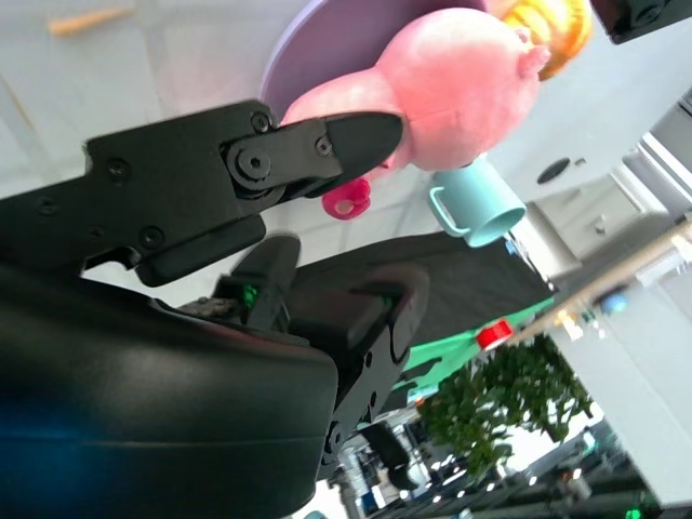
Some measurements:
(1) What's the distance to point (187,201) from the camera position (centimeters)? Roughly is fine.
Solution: It's roughly 8 cm from the lens.
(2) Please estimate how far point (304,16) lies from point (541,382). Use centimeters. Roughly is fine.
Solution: Around 429 cm, point to point.
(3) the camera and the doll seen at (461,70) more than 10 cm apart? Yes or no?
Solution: Yes.
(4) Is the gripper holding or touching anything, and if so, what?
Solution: It appears to be at or touching a pink plush toy, though a firm grip isn't clear.
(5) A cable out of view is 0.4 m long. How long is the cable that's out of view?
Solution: 0.4 m
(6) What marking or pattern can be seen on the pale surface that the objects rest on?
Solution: It has faint straight lines, like the joints between tiles.
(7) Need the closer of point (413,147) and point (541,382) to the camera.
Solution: That's point (413,147).
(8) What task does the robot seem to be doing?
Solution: It seems to be handling assorted objects on a light-coloured surface.
